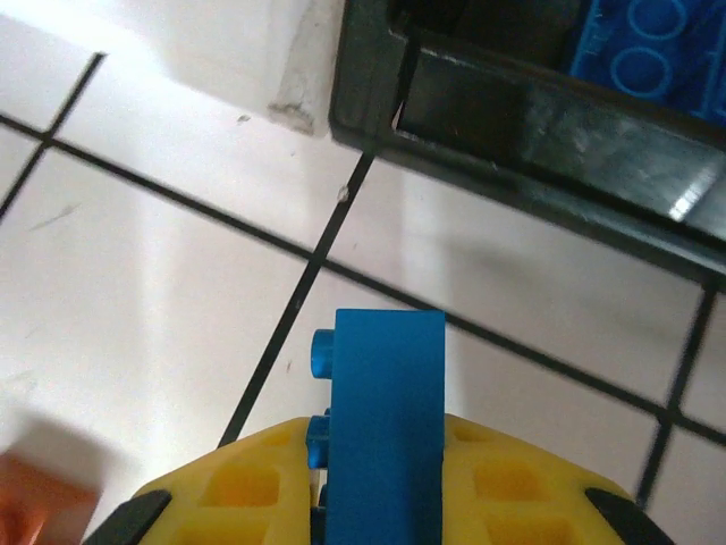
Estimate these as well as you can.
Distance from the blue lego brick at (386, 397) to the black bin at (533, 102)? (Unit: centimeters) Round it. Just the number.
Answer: 6
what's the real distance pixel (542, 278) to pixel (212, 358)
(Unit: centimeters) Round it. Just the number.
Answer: 9
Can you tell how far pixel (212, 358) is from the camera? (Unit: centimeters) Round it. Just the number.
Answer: 12
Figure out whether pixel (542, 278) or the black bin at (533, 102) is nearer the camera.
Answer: black bin at (533, 102)
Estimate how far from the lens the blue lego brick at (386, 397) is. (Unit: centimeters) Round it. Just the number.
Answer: 7
